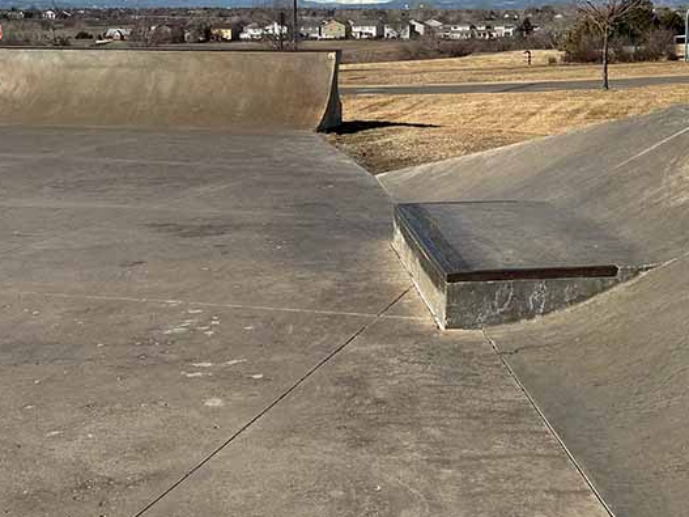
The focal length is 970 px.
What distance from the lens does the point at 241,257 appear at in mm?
6956

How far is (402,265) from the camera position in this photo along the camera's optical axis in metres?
6.71

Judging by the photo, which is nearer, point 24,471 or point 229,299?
point 24,471

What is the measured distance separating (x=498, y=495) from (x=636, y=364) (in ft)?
4.35

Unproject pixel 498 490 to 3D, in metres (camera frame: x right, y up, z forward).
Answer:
(0.55, -0.81, 3.49)

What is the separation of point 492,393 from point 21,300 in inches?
119

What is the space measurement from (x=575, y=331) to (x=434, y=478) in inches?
70.9

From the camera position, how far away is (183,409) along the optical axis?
13.9ft

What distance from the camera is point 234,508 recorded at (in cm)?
338

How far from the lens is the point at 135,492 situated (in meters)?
3.51

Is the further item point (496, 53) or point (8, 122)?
point (496, 53)

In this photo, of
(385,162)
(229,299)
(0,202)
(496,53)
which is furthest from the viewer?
(496,53)

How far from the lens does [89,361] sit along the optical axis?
4.84 meters

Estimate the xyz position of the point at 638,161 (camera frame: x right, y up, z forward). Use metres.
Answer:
(2.22, 0.73, 7.22)

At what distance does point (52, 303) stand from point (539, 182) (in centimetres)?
419

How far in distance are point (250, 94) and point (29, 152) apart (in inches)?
199

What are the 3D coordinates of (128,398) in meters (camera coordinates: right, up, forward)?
(-0.95, -0.61, 4.37)

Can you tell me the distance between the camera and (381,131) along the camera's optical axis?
16.6 meters

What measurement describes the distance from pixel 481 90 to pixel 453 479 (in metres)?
25.0

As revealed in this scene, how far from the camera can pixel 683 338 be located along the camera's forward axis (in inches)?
176

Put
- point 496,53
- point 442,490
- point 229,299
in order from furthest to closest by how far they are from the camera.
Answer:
point 496,53 > point 229,299 > point 442,490

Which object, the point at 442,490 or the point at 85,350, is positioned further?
the point at 85,350

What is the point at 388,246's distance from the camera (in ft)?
24.2
